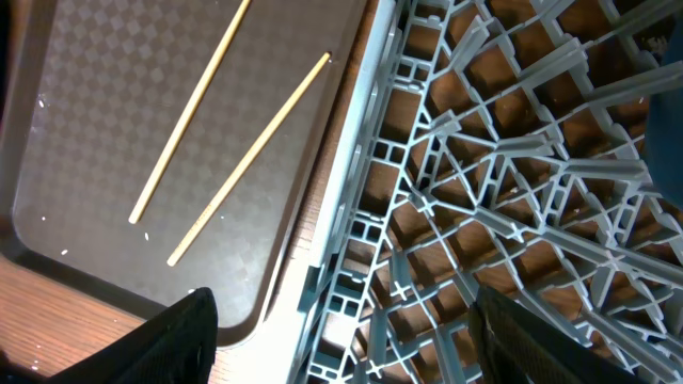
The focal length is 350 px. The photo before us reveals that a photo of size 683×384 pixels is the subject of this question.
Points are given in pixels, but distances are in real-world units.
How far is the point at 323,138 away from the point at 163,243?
0.183m

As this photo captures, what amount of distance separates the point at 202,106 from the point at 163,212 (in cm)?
10.6

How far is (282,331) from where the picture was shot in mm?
316

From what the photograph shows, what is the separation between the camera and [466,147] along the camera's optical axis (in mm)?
275

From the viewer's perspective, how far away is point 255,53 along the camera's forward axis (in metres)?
0.299

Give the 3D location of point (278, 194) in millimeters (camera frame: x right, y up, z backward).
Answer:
(-53, -4, -305)

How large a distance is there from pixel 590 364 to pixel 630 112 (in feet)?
0.923

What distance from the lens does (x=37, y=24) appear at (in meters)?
0.323

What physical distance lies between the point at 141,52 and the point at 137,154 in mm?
93

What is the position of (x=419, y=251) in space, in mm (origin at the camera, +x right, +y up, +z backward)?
(69, -52, -294)

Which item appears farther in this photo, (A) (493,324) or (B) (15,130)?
(B) (15,130)

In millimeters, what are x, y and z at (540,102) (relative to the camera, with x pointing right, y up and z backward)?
(159, 69, -270)

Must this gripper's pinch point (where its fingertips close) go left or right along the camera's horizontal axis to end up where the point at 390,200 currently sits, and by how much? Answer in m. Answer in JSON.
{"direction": "right", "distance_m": 0.044}

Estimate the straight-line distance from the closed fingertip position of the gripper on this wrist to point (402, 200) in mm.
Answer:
195

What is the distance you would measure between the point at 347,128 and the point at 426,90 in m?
0.106

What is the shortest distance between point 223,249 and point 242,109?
0.128 m

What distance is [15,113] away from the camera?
0.332 m

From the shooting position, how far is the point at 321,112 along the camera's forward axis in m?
0.292

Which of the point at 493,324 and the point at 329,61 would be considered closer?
the point at 493,324

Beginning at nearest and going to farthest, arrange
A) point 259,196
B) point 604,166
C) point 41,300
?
point 604,166, point 259,196, point 41,300

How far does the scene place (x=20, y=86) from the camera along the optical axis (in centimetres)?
32.8

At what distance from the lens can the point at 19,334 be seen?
1.194 ft

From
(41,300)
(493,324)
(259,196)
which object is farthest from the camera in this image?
(41,300)

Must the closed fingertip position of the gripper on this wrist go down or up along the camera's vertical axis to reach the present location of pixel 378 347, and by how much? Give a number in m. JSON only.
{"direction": "down", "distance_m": 0.068}

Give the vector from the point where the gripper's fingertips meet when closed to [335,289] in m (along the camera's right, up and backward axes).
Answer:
(-0.002, -0.049, -0.199)

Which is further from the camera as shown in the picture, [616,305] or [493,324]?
[616,305]

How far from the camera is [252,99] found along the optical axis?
302mm
